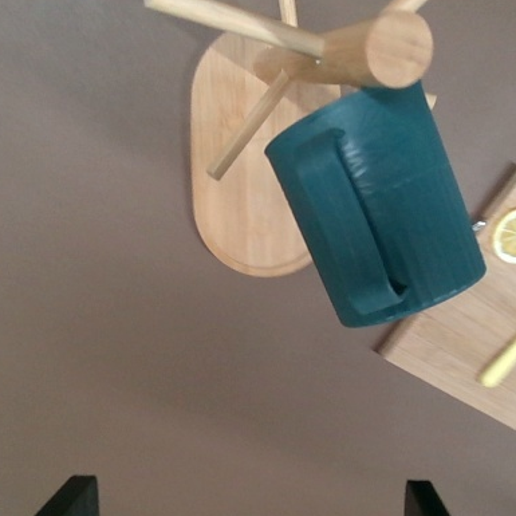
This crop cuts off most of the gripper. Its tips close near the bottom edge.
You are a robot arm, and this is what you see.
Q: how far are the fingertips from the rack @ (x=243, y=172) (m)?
0.349

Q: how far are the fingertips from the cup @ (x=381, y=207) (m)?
0.126

